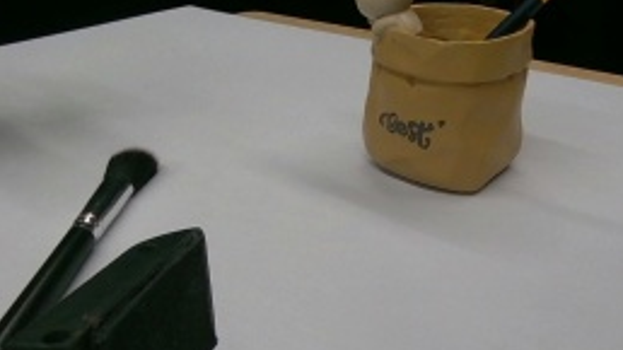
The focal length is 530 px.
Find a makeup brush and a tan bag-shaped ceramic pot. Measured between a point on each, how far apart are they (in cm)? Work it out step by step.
Makeup brush: at (131, 167), depth ≈ 27.3 cm
Tan bag-shaped ceramic pot: at (440, 124), depth ≈ 24.9 cm
Offset in the image plane ≈ 16.0 cm
Depth offset = 27.3 − 24.9 = 2.4 cm
Distance = √(offset in the image plane² + depth offset²) = √(16.0² + 2.4²) = 16.2 cm
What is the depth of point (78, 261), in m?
0.22
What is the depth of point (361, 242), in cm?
23.7
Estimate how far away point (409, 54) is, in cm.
24.1
